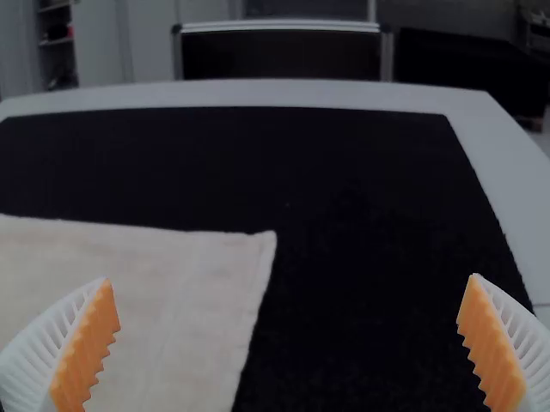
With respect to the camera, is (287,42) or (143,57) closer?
(287,42)

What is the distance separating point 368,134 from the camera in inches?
28.77

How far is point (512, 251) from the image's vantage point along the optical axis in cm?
45.9

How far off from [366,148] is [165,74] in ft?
10.87

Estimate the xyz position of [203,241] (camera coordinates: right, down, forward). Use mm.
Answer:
(-79, 27, 477)

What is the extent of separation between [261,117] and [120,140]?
9.67 inches

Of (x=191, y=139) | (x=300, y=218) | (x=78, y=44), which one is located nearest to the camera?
(x=300, y=218)

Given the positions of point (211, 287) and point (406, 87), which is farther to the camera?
point (406, 87)

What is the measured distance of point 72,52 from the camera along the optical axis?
12.930ft

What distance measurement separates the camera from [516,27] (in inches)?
133.75

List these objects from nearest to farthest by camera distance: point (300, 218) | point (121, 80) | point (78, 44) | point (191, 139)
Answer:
point (300, 218) < point (191, 139) < point (78, 44) < point (121, 80)

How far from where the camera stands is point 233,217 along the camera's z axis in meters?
0.52

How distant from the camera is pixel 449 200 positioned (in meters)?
0.54

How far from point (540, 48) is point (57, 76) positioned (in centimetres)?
449.9

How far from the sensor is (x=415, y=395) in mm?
303

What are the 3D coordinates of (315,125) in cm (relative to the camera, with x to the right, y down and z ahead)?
(5.6, -14.5, 76.3)

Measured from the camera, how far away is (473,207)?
0.53 meters

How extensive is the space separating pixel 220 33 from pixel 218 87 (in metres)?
0.65

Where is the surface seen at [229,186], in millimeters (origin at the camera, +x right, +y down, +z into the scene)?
(-63, -35, 583)

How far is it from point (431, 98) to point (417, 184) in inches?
18.07

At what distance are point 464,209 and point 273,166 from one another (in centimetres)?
25.5

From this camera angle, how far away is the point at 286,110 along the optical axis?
2.751 ft
